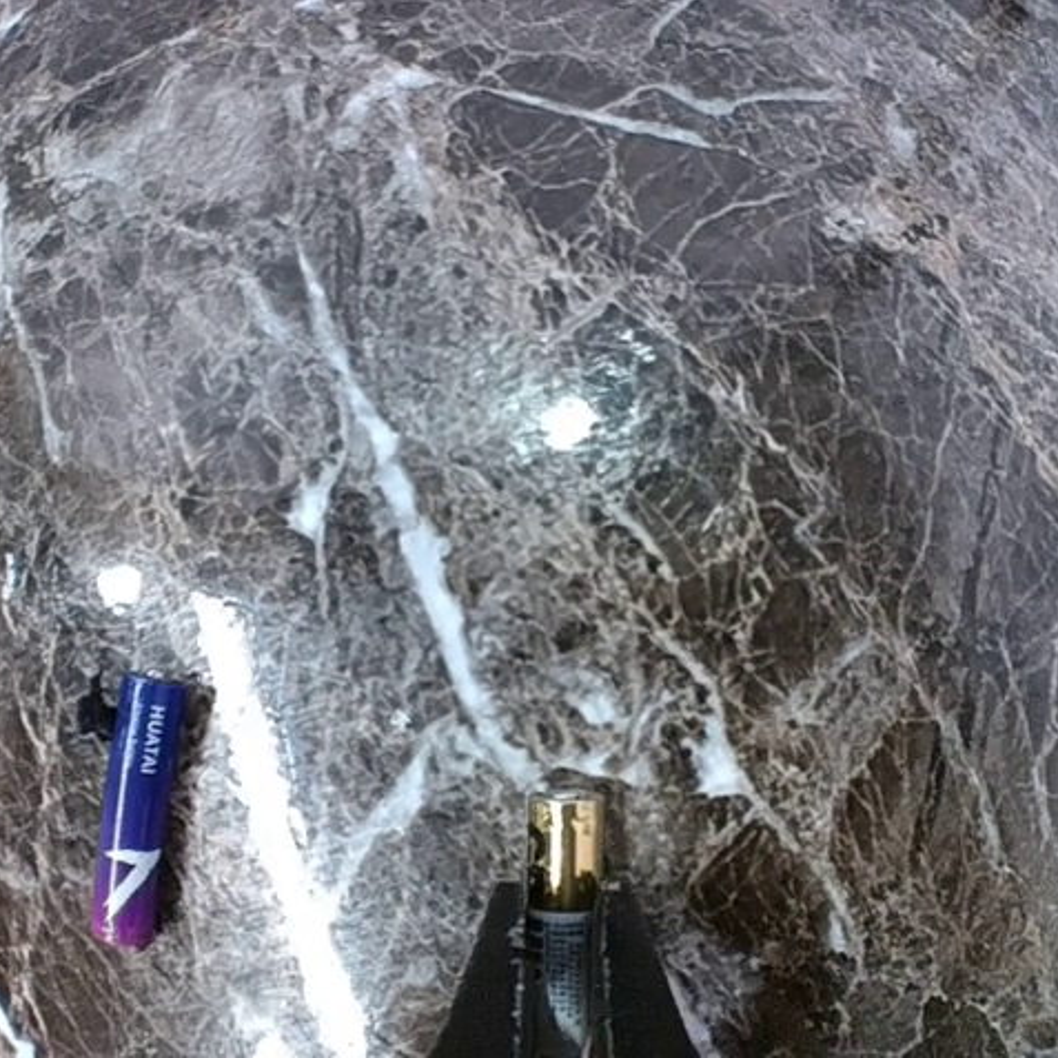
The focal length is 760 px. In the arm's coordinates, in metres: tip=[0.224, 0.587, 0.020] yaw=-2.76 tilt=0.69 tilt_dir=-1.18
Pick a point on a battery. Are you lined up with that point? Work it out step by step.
Battery: at (151, 704)
Spot straight below the gripper: (561, 913)
Offset right in the picture ≈ -0.061 m
Offset up in the picture ≈ 0.026 m
Picture right, in the arm's axes = (cos(yaw), sin(yaw)) = (cos(-2.76), sin(-2.76)) = (-0.928, -0.372)
Picture up, in the arm's axes = (-sin(yaw), cos(yaw)) = (0.372, -0.928)
Move = offset right × picture right + offset up × picture up = -0.061 × (-0.928, -0.372) + 0.026 × (0.372, -0.928) = (0.066, -0.001) m
New position = tip + move = (0.224, 0.587) + (0.066, -0.001) = (0.290, 0.586) m
Distance to move = √(0.066² + (-0.001)²) = 0.066 m
Lined up (within 0.02 m)? 0.066 ≥ 0.02, so no
